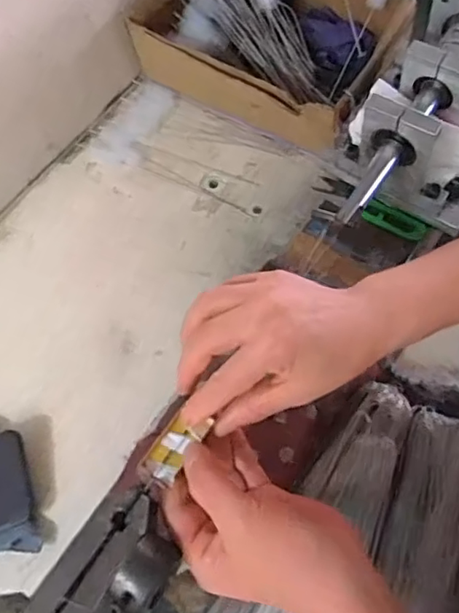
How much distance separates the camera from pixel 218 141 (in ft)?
2.132

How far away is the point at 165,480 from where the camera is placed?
1.206ft

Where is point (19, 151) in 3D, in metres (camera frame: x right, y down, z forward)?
(-0.232, -0.172, 0.618)

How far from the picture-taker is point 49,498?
0.532 metres

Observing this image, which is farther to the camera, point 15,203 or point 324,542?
point 15,203

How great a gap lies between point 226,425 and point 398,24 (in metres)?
0.444

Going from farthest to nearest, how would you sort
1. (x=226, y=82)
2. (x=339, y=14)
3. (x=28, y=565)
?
(x=339, y=14) → (x=226, y=82) → (x=28, y=565)

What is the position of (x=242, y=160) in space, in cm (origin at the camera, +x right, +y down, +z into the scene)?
(1.5, -16.9, 63.7)

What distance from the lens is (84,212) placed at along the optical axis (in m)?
0.638

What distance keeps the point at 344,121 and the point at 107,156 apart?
0.285 meters

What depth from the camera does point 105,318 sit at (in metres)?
0.582

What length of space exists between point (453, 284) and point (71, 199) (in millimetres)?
441

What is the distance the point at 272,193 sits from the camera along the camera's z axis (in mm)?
617

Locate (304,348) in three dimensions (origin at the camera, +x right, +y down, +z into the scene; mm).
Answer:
(44, 23, 331)

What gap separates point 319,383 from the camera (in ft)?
1.148

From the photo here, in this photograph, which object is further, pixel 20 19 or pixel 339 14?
pixel 339 14

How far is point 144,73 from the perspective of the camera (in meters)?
0.682

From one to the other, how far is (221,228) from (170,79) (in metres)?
0.208

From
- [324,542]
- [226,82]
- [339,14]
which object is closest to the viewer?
[324,542]

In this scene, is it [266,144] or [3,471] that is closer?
[3,471]

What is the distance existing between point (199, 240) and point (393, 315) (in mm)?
291

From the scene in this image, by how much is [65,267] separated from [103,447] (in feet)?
0.624

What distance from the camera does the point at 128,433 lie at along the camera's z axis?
54.0 centimetres
